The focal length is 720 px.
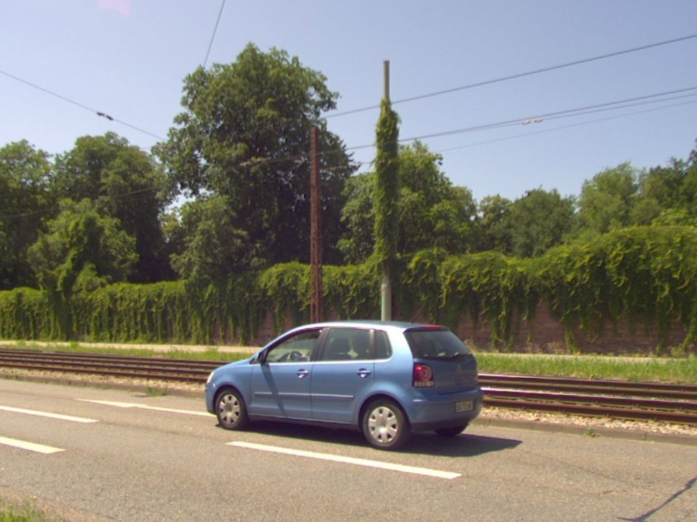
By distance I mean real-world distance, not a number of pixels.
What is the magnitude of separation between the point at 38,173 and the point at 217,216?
25.2 meters

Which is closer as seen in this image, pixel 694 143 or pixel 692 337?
pixel 692 337

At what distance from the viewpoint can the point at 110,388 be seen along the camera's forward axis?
15.2 metres

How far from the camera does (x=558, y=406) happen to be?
767cm

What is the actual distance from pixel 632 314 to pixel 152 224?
3689cm

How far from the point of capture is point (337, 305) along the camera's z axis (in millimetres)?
27839

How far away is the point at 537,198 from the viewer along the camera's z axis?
81.8 metres

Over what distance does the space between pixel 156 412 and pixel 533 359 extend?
6.33m

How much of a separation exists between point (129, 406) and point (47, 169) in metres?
43.0

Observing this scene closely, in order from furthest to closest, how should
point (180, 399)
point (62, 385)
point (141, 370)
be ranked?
point (141, 370)
point (62, 385)
point (180, 399)

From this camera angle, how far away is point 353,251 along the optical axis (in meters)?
30.3

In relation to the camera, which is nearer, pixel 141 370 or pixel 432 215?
pixel 141 370

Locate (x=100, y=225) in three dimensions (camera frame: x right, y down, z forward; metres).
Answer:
(-15.97, -2.26, 44.95)

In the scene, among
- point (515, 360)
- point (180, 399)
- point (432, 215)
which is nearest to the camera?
point (515, 360)

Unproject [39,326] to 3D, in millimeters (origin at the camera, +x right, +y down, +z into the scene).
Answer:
(-18037, 3683, 40214)

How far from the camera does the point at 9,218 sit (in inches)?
1956

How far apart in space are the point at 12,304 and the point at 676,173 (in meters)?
56.6

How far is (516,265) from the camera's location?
23.8 metres

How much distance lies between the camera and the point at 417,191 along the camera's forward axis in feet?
104

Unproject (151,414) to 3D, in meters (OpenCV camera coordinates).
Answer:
(-3.13, 2.36, 11.00)

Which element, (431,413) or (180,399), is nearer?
(431,413)

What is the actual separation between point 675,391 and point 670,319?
7.25 metres

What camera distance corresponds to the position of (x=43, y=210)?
50.7m
